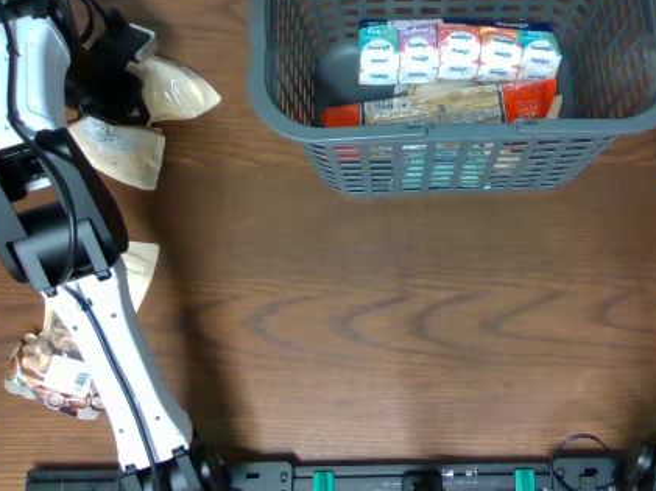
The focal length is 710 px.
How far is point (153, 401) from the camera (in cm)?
66.6
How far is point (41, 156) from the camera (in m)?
0.579
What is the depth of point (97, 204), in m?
0.606
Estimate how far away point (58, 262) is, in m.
0.617
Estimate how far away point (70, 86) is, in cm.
81.9
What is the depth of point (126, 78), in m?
0.884
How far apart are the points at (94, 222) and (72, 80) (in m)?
0.279
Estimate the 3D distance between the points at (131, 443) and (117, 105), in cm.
42.0
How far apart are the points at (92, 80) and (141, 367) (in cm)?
36.6
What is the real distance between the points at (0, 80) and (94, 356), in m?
0.265
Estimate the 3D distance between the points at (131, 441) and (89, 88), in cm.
41.7
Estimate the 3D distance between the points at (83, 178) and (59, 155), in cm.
2.6
